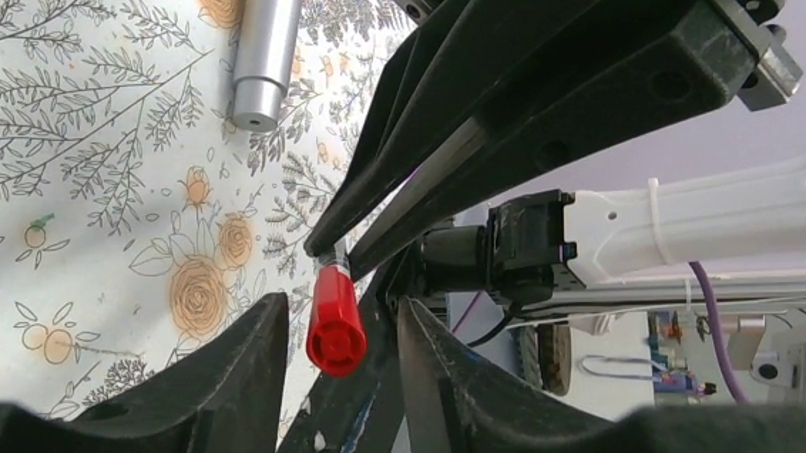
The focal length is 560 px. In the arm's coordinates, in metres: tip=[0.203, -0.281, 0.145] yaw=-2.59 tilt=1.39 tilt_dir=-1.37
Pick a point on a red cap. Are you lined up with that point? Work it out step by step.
Red cap: pixel (338, 342)
Going straight down, the gripper lands at: (46, 334)
Error right in the image ≈ -0.027 m, after correcting for the viewing angle (in raw pixels, the point is right of the landing spot)
Error up in the image ≈ -0.013 m
Image right, in the arm's axes = (cos(yaw), sin(yaw)) = (cos(-2.59), sin(-2.59)) = (-0.852, -0.524)
Image up, in the arm's axes = (-sin(yaw), cos(yaw)) = (0.524, -0.852)
Move = error right · image right + error up · image up = -0.027 · (-0.852, -0.524) + (-0.013) · (0.524, -0.852) = (0.016, 0.025) m
Goal = tip + move = (0.203, -0.281) + (0.016, 0.025) = (0.219, -0.256) m
Length of the move = √(0.016² + 0.025²) = 0.030 m
Lined up (within 0.02 m)? 0.030 ≥ 0.02, so no
